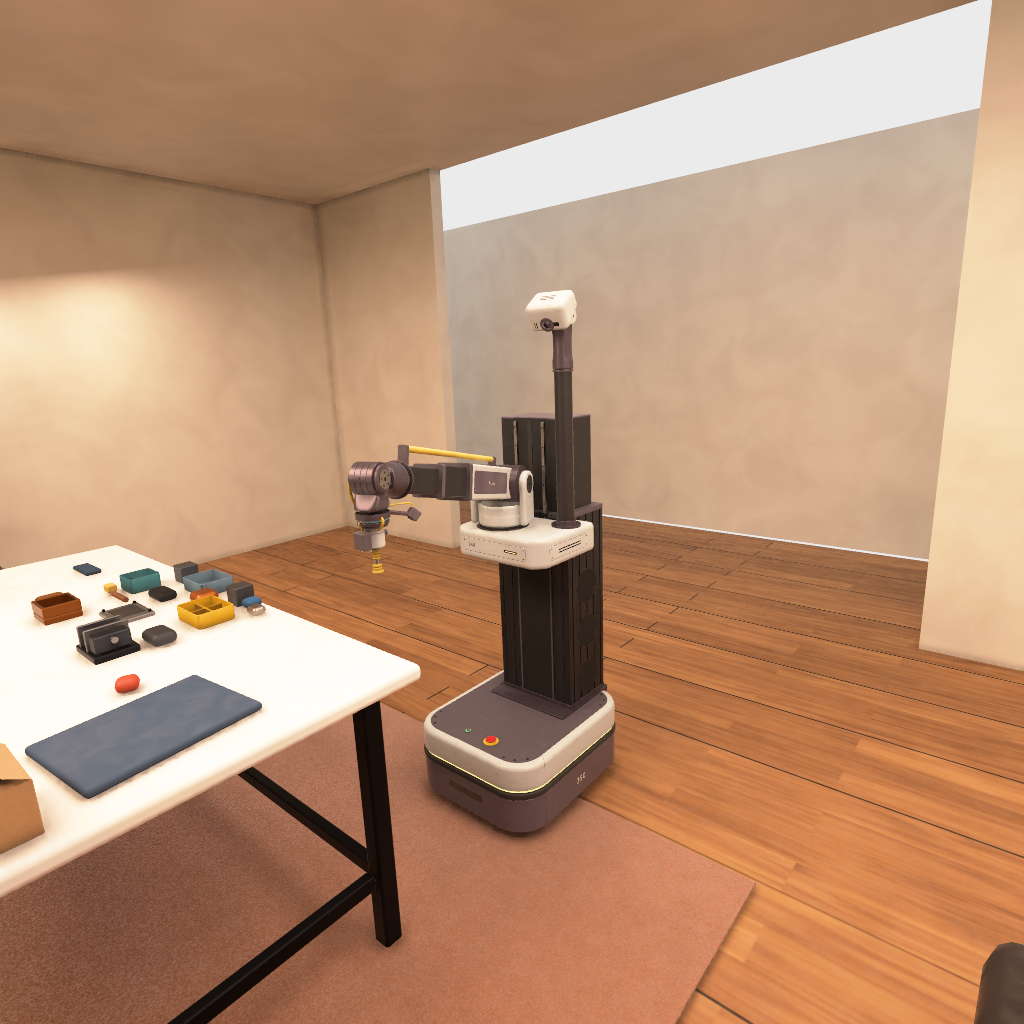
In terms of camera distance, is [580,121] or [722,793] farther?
[580,121]

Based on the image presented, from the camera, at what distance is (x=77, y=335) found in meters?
4.071

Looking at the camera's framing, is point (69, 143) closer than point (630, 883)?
No

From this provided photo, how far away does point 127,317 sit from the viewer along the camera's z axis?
427.5cm

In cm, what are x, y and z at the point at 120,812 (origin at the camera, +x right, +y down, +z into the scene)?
(-59.9, 46.0, 98.1)

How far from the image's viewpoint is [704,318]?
4.922m

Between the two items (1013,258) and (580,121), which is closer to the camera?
(1013,258)

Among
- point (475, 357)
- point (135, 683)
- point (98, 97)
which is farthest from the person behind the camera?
point (475, 357)

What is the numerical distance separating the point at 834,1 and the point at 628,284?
9.189ft

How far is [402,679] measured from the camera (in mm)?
1388

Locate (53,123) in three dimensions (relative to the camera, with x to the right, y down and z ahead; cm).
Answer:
(-240.6, -203.9, 336.5)

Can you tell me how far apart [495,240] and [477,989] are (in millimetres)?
5867

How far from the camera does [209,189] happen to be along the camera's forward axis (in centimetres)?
457.8

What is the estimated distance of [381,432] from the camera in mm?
5258

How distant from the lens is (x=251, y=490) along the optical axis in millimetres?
5085

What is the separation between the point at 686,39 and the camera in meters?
2.739

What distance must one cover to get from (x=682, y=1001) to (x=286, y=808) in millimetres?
1103

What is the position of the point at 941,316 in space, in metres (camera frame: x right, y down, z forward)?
(2.660, -1.211, 3.972)

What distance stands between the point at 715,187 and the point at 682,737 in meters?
4.032

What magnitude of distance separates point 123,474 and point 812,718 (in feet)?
14.364

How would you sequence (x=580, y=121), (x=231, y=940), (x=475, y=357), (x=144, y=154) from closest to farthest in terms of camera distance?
(x=231, y=940)
(x=580, y=121)
(x=144, y=154)
(x=475, y=357)

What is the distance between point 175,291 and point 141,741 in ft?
13.880

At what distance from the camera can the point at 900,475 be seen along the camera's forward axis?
168.72 inches
